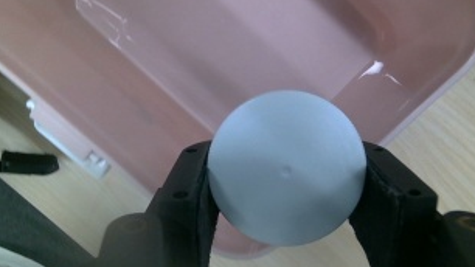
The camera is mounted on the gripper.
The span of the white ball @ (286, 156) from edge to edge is 0.040m.
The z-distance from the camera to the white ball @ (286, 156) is 0.083m.
